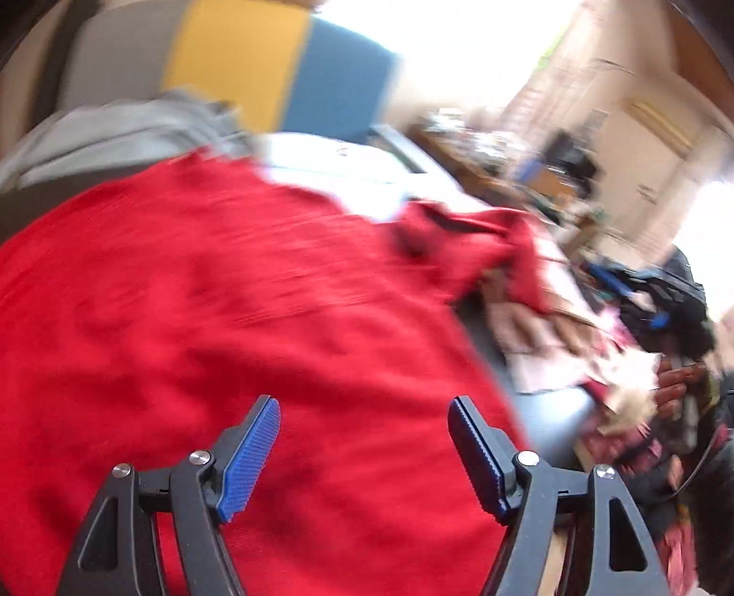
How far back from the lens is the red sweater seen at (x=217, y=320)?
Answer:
around 0.190 metres
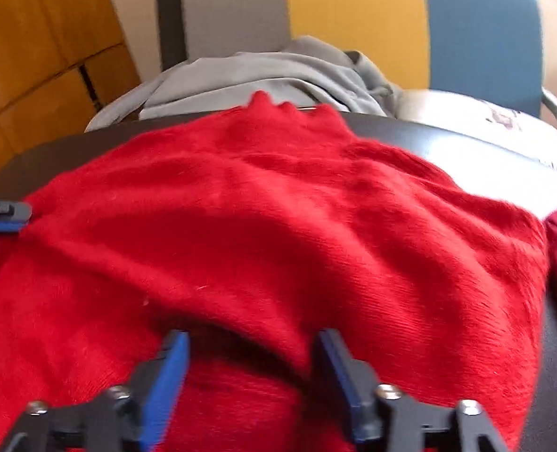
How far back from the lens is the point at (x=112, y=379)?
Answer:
around 0.104 metres
